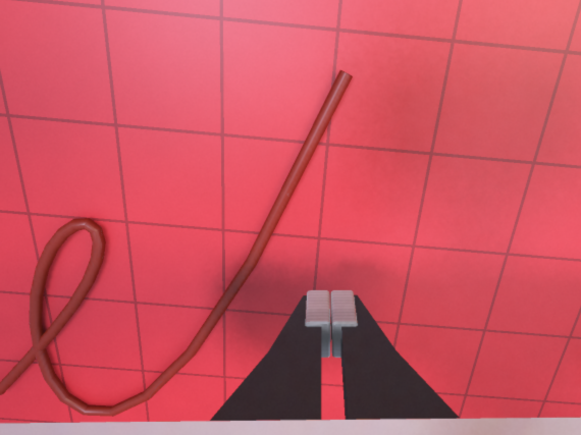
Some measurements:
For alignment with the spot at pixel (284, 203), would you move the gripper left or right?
left

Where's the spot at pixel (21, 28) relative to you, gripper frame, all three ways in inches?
left: 3.9, up: 3.2, forward: 1.5

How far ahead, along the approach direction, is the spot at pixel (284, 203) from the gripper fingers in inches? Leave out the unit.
1.3

